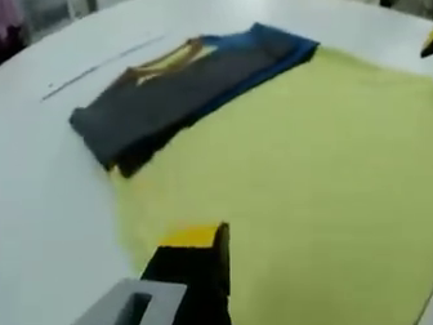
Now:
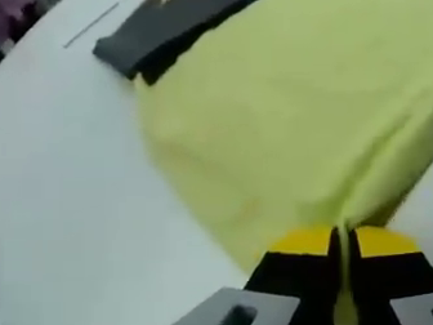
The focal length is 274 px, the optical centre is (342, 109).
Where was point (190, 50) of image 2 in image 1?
[165, 148]
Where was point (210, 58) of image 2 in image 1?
[185, 164]
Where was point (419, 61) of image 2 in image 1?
[387, 185]
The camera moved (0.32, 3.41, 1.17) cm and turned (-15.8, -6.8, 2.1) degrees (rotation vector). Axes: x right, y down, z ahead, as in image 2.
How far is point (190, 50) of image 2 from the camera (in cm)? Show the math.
Match in image 1: (165, 148)
Lens distortion: too large to triangulate
Estimated depth: about 20.8 cm
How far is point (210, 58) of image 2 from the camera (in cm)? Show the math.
Match in image 1: (185, 164)
Lens distortion: too large to triangulate
Estimated depth: about 20.0 cm
